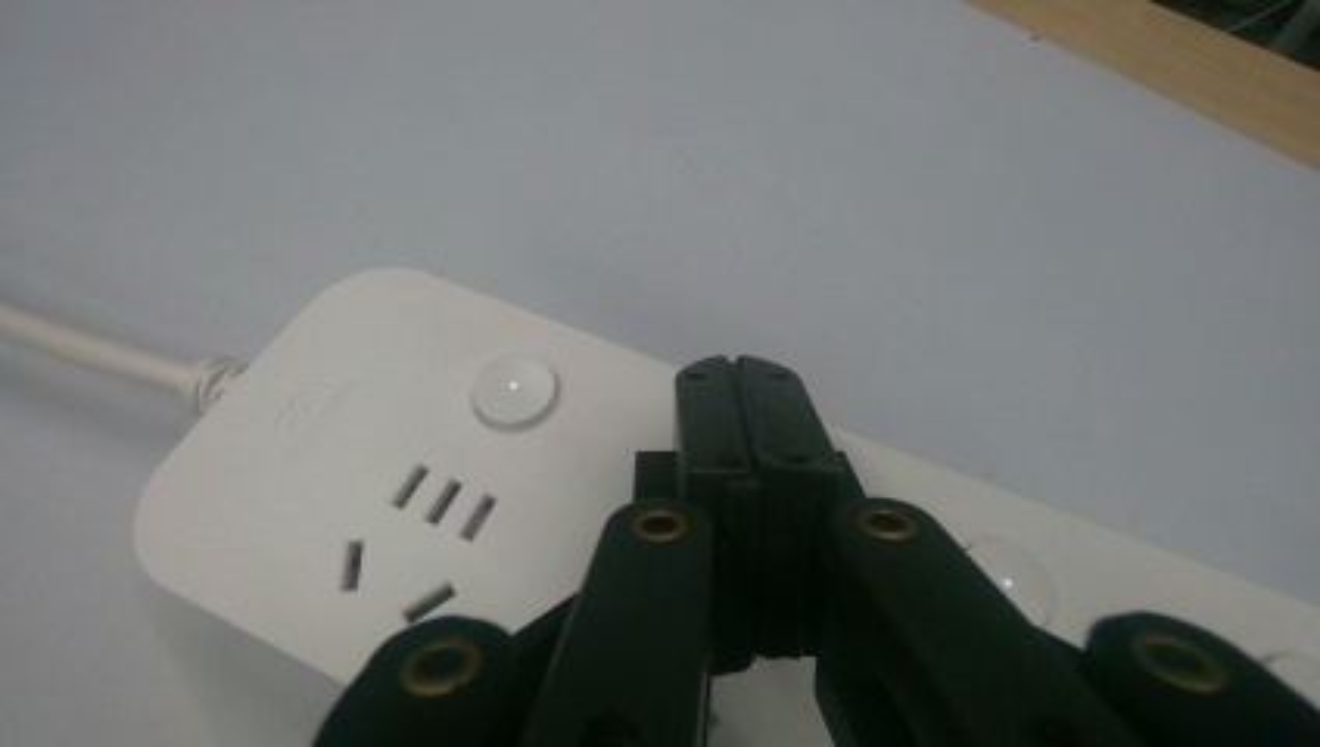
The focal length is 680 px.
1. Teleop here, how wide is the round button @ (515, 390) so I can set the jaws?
15 millimetres
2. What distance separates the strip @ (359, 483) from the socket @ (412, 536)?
13 millimetres
